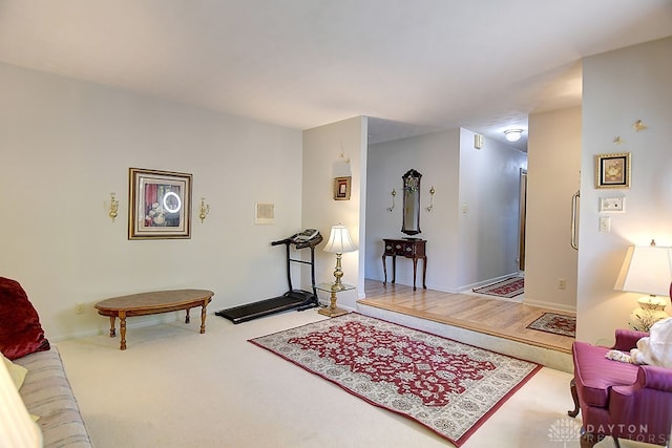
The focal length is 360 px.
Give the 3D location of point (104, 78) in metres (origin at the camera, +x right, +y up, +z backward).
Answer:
(-2.30, 1.45, -3.55)

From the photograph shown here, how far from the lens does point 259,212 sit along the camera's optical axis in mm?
5117

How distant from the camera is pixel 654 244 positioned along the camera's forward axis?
2.67 meters

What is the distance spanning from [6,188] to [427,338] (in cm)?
433

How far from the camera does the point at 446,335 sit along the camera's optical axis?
3855 mm

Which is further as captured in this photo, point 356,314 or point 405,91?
point 356,314

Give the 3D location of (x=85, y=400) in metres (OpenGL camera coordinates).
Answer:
(-1.74, -1.22, -2.47)

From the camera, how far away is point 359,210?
4.83 m

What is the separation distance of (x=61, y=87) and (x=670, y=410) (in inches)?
204

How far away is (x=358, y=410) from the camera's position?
241cm

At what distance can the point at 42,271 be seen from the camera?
3498mm

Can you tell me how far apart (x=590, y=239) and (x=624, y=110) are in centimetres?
104

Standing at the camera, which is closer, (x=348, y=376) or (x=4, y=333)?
(x=4, y=333)

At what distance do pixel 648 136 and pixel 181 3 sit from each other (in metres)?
3.45

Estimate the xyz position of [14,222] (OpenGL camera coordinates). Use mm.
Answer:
(-3012, 10, -3338)

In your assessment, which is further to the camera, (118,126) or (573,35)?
(118,126)

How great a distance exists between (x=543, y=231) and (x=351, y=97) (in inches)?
119

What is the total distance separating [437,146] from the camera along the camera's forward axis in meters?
5.60

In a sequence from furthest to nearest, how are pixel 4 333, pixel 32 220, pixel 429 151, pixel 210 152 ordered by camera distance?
pixel 429 151, pixel 210 152, pixel 32 220, pixel 4 333

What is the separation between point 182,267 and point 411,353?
290 centimetres

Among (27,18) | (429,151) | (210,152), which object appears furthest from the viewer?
(429,151)

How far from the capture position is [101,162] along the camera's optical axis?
379cm

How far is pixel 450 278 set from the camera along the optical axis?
5469mm
